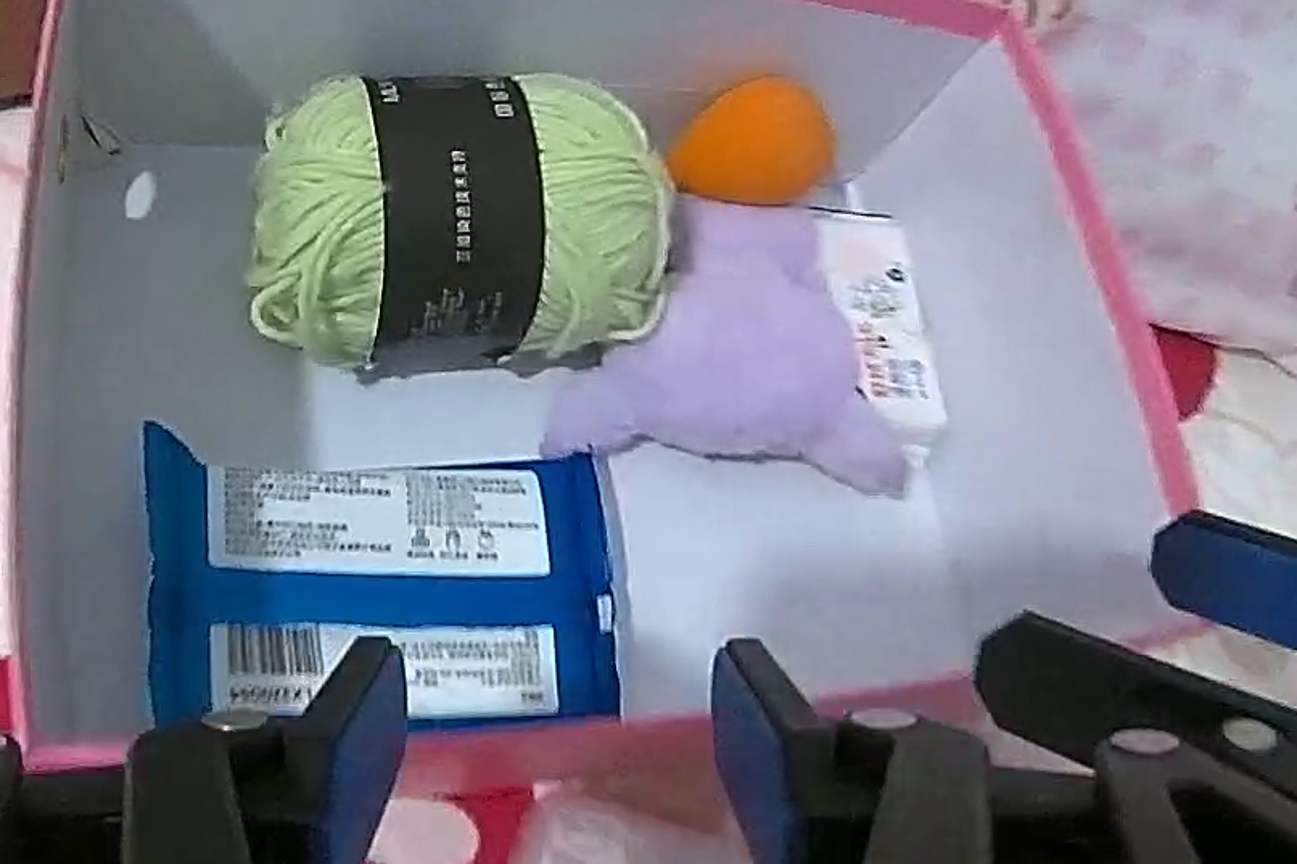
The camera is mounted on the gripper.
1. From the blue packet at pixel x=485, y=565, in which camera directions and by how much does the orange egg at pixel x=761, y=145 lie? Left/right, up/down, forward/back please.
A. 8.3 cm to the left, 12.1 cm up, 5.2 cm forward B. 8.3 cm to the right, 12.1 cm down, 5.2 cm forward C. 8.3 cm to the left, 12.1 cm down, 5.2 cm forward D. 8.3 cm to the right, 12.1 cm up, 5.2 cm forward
D
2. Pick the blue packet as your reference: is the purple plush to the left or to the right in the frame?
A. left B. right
B
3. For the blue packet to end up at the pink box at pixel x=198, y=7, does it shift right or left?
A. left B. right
A
